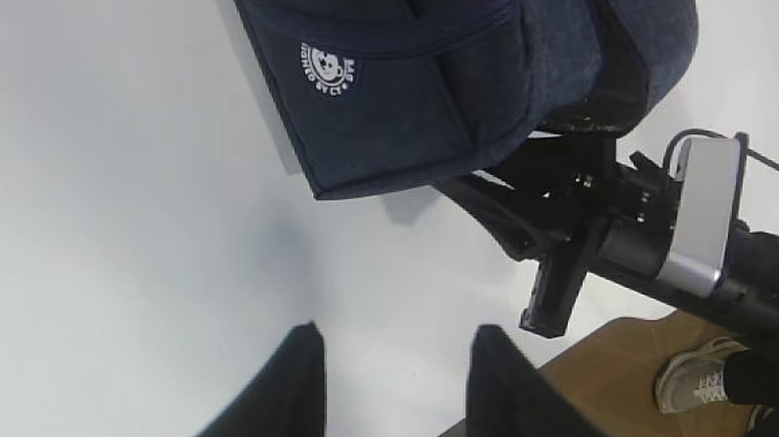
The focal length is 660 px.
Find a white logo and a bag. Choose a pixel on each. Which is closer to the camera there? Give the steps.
White logo: pixel (330, 73), depth ≈ 31.8 cm
Bag: pixel (427, 31), depth ≈ 25.8 cm
Comparison: 25.8 < 31.8
Answer: bag
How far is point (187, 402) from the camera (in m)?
0.37
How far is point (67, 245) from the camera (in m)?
0.34
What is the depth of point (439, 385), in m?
0.45
